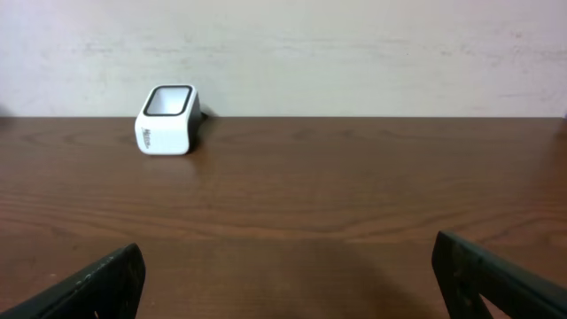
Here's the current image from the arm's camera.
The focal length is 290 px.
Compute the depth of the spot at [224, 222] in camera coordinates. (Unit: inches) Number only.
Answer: 13.6
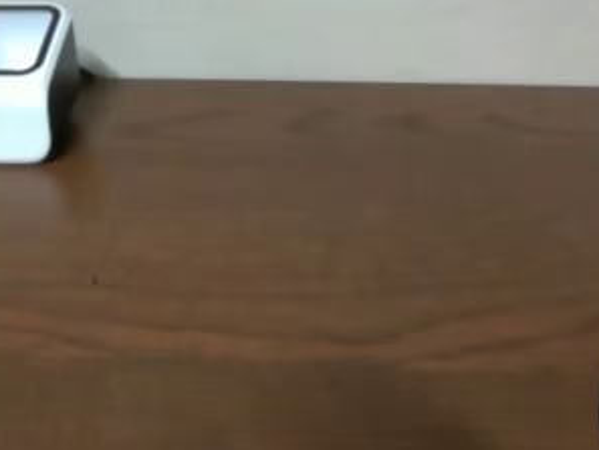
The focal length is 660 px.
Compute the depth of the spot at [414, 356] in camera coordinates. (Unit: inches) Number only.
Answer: 12.9
